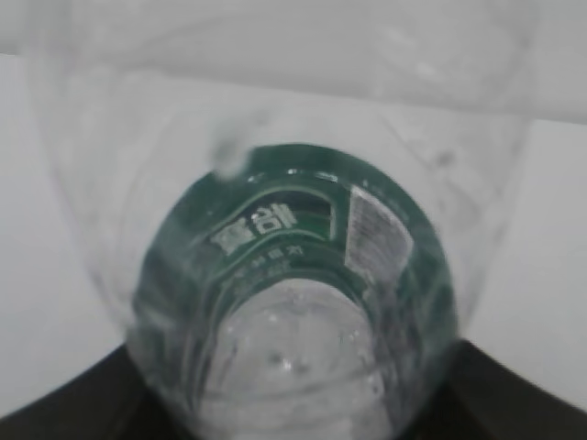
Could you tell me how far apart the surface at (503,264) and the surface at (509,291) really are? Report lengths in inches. About 0.7 inches apart.
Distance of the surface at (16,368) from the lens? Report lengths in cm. Roughly 15.8 centimetres from the viewpoint.
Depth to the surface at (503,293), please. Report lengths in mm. Looks like 198 millimetres.
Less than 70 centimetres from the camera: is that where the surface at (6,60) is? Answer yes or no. yes
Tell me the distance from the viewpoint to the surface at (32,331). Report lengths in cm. Close to 17.1 centimetres.
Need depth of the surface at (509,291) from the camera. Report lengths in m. 0.199 metres from the camera.
